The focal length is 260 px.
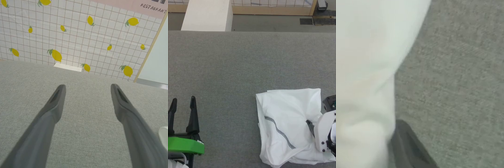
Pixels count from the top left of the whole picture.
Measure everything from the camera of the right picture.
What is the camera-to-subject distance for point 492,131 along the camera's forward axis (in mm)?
114

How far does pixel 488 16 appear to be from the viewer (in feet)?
0.396

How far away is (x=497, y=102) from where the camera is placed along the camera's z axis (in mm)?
117

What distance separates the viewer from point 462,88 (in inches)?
4.45

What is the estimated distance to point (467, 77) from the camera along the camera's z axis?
4.49 inches

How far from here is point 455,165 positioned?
0.109m
